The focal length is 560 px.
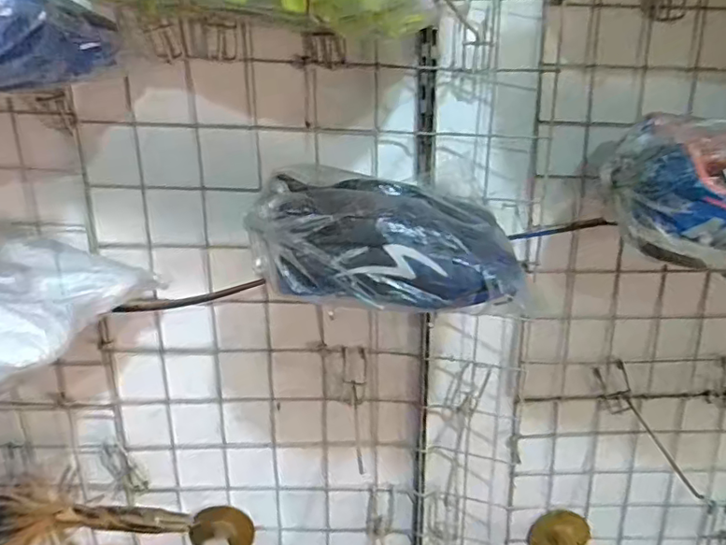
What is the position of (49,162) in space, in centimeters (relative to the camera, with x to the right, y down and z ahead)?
(-29.3, -10.5, 55.4)

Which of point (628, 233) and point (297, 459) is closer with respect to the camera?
point (628, 233)

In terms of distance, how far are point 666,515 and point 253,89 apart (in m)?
0.684

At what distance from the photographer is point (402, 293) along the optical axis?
1.323 ft

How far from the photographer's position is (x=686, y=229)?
1.264 feet

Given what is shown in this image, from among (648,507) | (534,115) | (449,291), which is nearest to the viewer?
(449,291)

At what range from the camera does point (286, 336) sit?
0.610m

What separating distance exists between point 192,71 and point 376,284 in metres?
0.275

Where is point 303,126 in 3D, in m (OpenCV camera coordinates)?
(-0.055, -0.139, 0.534)

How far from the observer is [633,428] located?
0.622 metres

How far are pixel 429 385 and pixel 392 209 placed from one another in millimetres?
286

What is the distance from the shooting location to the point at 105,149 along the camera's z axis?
0.548 metres

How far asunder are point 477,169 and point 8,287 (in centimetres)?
40.7

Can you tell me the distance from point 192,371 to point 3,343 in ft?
0.724

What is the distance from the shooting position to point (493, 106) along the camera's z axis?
507 millimetres

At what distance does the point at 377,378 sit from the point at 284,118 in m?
0.290

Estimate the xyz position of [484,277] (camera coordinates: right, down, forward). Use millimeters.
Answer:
(87, 3, 390)

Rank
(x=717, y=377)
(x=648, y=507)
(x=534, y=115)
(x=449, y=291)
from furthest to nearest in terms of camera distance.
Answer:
(x=648, y=507) > (x=717, y=377) > (x=534, y=115) > (x=449, y=291)

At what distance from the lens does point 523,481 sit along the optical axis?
656mm

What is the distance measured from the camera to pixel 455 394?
2.030 ft

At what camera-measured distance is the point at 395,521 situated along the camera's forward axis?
0.683m
